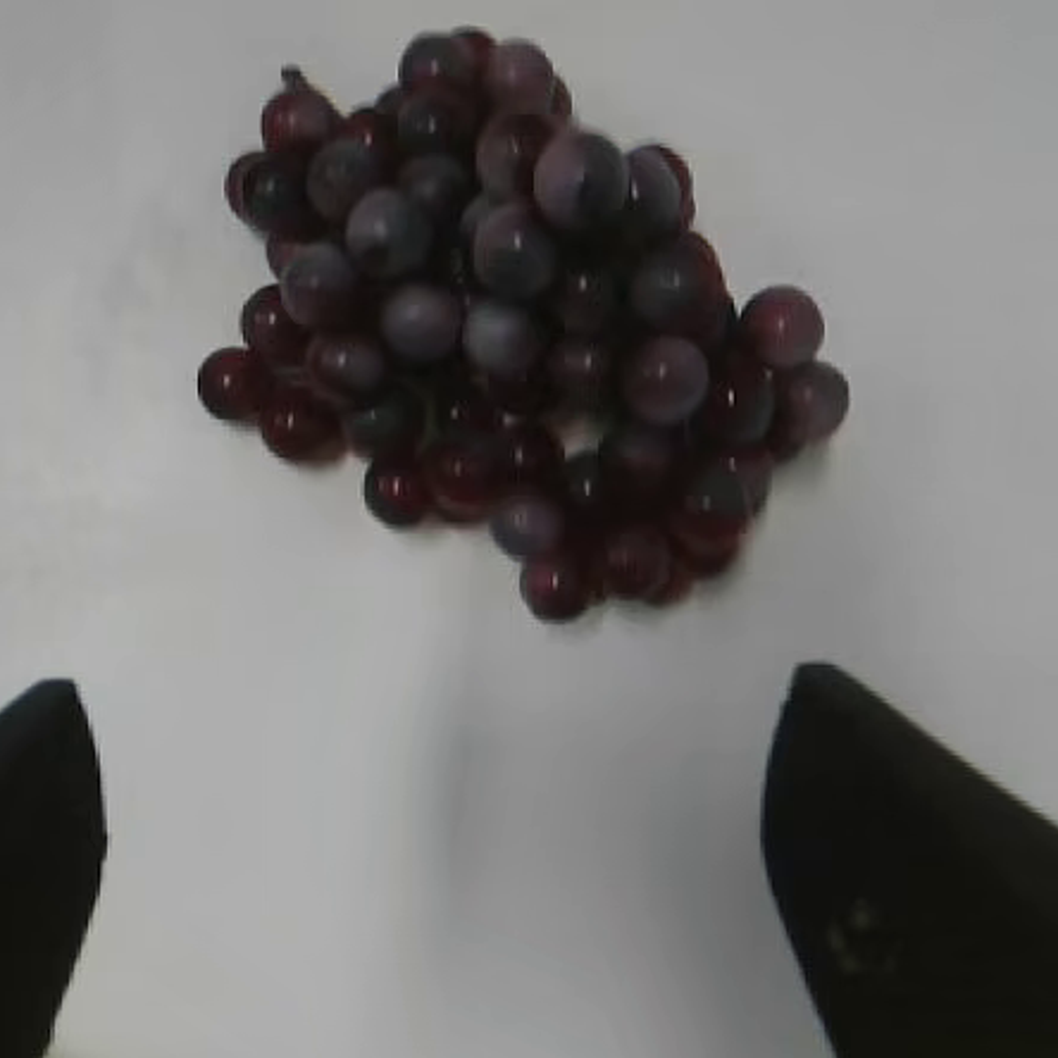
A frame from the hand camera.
The grape: how wide?
0.016 meters
Identify whichever of the grape and the white counter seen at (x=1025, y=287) lies farther from the camera.
the white counter
